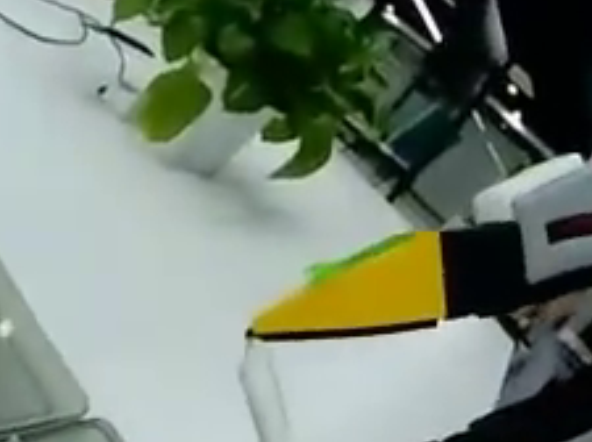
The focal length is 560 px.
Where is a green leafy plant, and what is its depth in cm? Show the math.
Position in the image: (296, 59)
Edges: (138, 123), (343, 10)
Span in the image = √((343 - 138)² + (123 - 10)²) = 234 px
Physical span ≈ 26.3 cm
Distance = focal length × physical span / span in the image = 560 × 26.3 / 234 = 62.9 cm
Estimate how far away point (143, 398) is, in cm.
31.3
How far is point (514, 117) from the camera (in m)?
5.07
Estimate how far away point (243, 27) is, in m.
0.58
